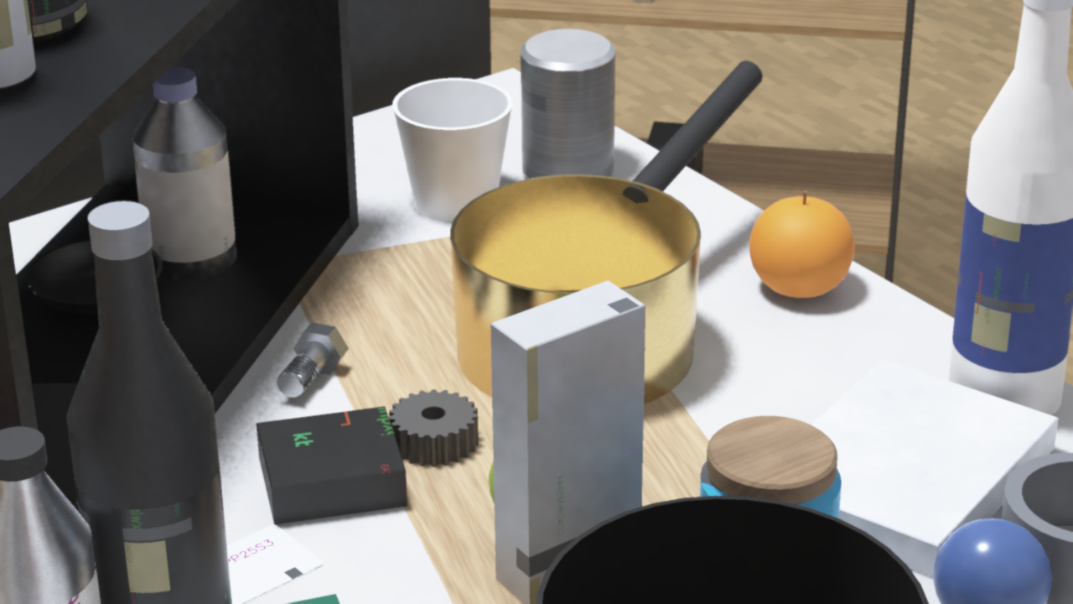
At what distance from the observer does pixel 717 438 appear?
131.7cm

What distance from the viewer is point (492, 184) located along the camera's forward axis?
69.52 inches

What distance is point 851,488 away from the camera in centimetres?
141.2

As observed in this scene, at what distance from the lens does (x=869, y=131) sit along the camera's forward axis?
3.599 metres

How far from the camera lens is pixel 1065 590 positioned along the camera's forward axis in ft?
4.401

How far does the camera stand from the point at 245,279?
65.36 inches

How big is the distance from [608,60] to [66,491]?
0.578 metres

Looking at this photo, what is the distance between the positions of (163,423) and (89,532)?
0.071 meters

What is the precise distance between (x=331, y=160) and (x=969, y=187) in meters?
0.501

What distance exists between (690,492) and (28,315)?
49.7cm

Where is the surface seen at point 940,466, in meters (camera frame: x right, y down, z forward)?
(0.252, 0.103, 1.432)

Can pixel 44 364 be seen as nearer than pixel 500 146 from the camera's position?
Yes

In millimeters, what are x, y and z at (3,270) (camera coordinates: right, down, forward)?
(-283, -17, 1221)

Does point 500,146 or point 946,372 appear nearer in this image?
point 946,372

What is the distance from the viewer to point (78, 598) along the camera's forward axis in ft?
3.848

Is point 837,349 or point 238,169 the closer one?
point 837,349

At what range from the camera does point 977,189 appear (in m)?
1.457
